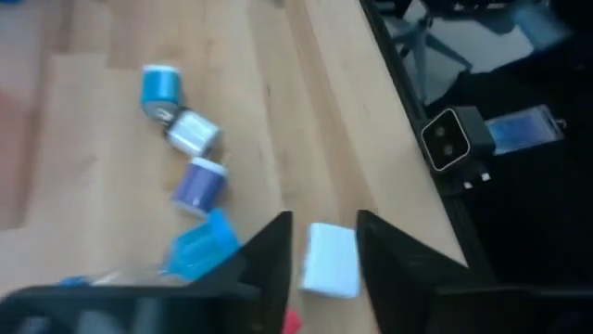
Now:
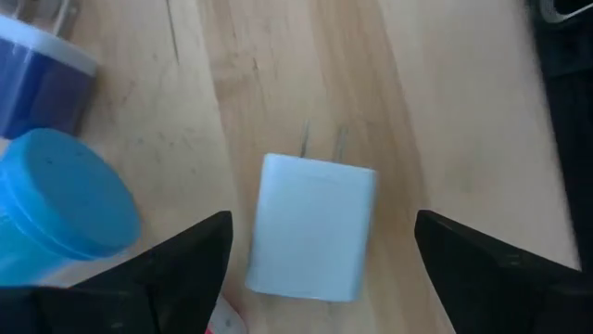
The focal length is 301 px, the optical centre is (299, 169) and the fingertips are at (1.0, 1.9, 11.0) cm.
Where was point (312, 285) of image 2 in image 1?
[335, 282]
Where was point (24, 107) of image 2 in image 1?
[211, 197]
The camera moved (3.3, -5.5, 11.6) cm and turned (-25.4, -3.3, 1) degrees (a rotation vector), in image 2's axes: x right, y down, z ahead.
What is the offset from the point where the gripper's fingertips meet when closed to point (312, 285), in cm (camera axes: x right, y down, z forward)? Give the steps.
Match in image 1: (335, 282)
Lens distortion: small
With the camera's turn undone = (335, 282) rotated by (25.4, 3.3, -1) degrees = (351, 143)
Parallax in y = 143 − 285 = -142 px
Pixels from centre = 143 − 169 = -26 px
Depth = (focal length × move down − pixels from centre × move ahead) / parallax = (301 × (-5.5) − (-26) × 11.6) / (-142) = (-1655.5 − (-301.6)) / (-142) = -1353.9 / (-142) = 9.5 cm
Right of the camera = (x − centre x) × depth / focal length = (312 − 299) × 9.5 / 301 = 0.4 cm
Down from the camera = (y − centre y) × depth / focal length = (285 − 169) × 9.5 / 301 = 3.7 cm
Offset = (right, down, depth) − fingertips = (0.4, 3.7, 9.5) − (1.0, 1.9, 11.0) = (-0.6, 1.8, -1.5) cm
Between the fingers? maybe
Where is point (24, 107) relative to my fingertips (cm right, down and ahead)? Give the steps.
Match in image 1: (211, 197)
Lens distortion: small
With the camera's turn undone = (211, 197) rotated by (25.4, 3.3, -1) degrees = (225, 61)
Parallax in x = 225 − 24 = 201 px
Pixels from centre = 225 − 299 = -74 px
Depth = (focal length × move right − pixels from centre × move ahead) / parallax = (301 × 3.3 − (-74) × 11.6) / 201 = (993.3 − (-858.4)) / 201 = 1851.7 / 201 = 9.2 cm
Right of the camera = (x − centre x) × depth / focal length = (24 − 299) × 9.2 / 301 = -8.4 cm
Down from the camera = (y − centre y) × depth / focal length = (107 − 169) × 9.2 / 301 = -1.9 cm
Offset = (right, down, depth) − fingertips = (-8.4, -1.9, 9.2) − (1.0, 1.9, 11.0) = (-9.4, -3.8, -1.8) cm
Between the fingers? no
